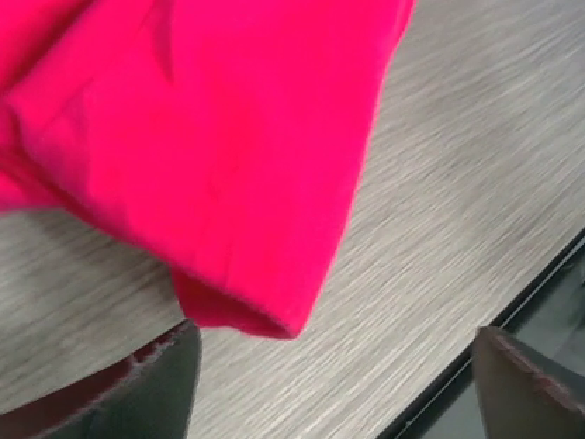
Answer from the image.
dist the spot at (314, 34) to the spot at (4, 2)?
A) 3 inches B) 1 inch C) 2 inches D) 6 inches
Answer: A)
Give me the direct distance from the spot at (350, 436) to the spot at (65, 427).
A) 11 inches B) 8 inches C) 5 inches
Answer: B)
Who is nearer to the camera, the spot at (65, 427) or the spot at (4, 2)?
A) the spot at (4, 2) B) the spot at (65, 427)
Answer: B)
